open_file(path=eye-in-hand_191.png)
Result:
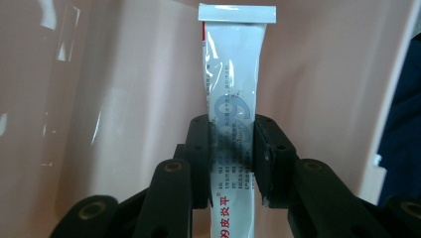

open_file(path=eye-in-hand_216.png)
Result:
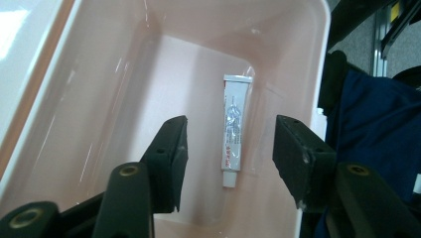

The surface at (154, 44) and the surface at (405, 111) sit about 368 millimetres from each other.
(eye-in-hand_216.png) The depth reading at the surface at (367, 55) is 1128 millimetres.
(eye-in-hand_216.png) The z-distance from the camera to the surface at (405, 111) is 316 millimetres.
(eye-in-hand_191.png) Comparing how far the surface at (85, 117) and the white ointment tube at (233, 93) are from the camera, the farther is the surface at (85, 117).
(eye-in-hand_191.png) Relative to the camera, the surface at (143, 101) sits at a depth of 181 millimetres.
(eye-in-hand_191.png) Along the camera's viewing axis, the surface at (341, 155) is 98 millimetres out.
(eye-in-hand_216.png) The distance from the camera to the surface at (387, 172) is 293 millimetres.
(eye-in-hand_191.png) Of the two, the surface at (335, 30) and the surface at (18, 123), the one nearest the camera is the surface at (335, 30).
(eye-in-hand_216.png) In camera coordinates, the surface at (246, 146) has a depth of 244 millimetres.
